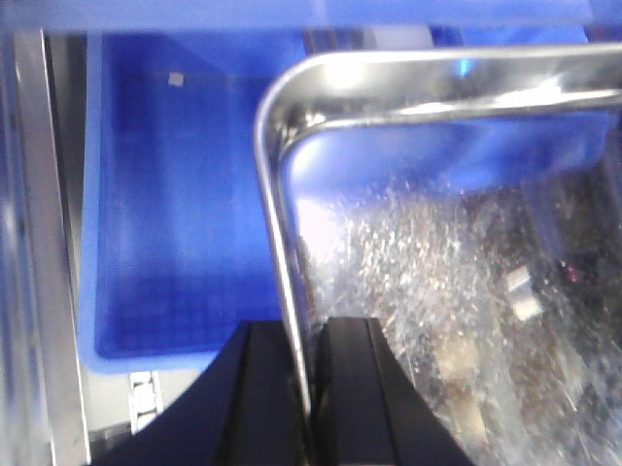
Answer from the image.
What's the depth of the shallow silver stainless-steel tray located at (437, 282) in this frame?
(A) 77 millimetres
(B) 35 millimetres
(C) 372 millimetres
(D) 169 millimetres
Answer: (D)
What's the depth of the rectangular blue plastic bin located at (176, 194) in this frame?
(A) 650 millimetres
(B) 143 millimetres
(C) 237 millimetres
(D) 392 millimetres
Answer: (A)
What's the depth of the spot at (237, 364) in this frame?
(A) 47 millimetres
(B) 94 millimetres
Answer: (B)
What's the depth of the spot at (111, 137) in this frame?
(A) 3797 millimetres
(B) 542 millimetres
(C) 1985 millimetres
(D) 1037 millimetres
Answer: (B)
What's the depth of the spot at (560, 414) in this frame?
(A) 301 millimetres
(B) 170 millimetres
(C) 54 millimetres
(D) 95 millimetres
Answer: (B)
What's the depth of the spot at (102, 286) in this frame?
(A) 552 millimetres
(B) 995 millimetres
(C) 1791 millimetres
Answer: (A)
Distance to the spot at (188, 165) exceeds distance to the spot at (608, 47) by how much?
(A) 506 millimetres
(B) 1263 millimetres
(C) 800 millimetres
Answer: (A)
How far is the rectangular blue plastic bin located at (176, 194) to the shallow silver stainless-steel tray located at (437, 282)?
(A) 250 millimetres
(B) 529 millimetres
(C) 1117 millimetres
Answer: (B)
